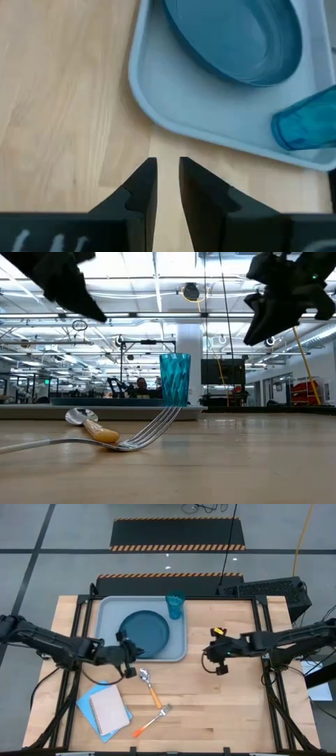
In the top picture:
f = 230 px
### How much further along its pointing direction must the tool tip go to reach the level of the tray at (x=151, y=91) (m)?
0.166 m

